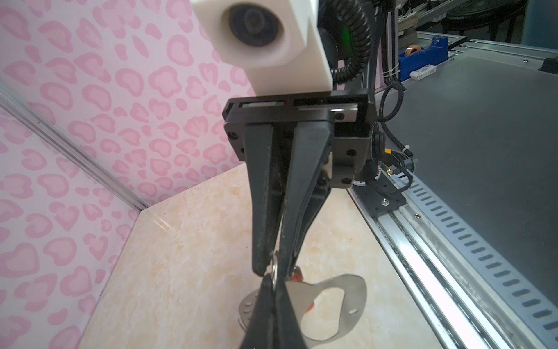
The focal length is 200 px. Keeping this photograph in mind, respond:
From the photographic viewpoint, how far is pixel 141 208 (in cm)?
78.5

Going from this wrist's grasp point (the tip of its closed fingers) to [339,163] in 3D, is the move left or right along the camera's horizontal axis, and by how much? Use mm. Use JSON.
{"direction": "right", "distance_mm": 52}

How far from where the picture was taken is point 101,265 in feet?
1.96

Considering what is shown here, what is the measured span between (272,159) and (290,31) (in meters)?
0.06

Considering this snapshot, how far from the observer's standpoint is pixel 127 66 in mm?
544

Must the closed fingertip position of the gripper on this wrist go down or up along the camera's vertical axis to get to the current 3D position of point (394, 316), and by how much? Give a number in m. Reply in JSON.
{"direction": "down", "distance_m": 0.138}

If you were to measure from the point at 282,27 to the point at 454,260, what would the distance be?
1.263 ft

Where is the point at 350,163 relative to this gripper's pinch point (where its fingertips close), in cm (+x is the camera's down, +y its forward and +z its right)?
(-5.8, 5.0, 5.9)

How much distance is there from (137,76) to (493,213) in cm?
84.1

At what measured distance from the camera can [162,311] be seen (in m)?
0.43

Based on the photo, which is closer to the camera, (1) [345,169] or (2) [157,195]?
(1) [345,169]

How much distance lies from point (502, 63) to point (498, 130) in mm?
266

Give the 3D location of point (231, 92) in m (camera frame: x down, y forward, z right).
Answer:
(-0.244, 0.628, -0.128)

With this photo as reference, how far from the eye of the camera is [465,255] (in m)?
0.29

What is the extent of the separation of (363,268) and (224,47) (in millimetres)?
366

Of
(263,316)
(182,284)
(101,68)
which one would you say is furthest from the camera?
(101,68)

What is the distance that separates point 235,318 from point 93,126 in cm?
67.7

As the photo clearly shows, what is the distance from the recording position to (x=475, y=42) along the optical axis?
61.9 centimetres

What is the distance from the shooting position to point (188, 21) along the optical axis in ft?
1.68

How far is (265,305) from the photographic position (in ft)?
0.24

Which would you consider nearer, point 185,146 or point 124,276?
point 124,276

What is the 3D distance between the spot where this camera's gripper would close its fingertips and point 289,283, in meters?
0.04

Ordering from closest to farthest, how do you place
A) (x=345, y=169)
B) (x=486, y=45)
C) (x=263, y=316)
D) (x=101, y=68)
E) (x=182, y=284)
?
1. (x=263, y=316)
2. (x=345, y=169)
3. (x=182, y=284)
4. (x=101, y=68)
5. (x=486, y=45)

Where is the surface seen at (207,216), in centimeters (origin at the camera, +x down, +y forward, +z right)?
(11.7, 58.2, -18.8)

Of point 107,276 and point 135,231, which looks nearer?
point 107,276

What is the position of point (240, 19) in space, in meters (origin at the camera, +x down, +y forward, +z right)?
(-0.056, 0.075, -0.012)

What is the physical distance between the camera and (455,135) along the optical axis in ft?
1.41
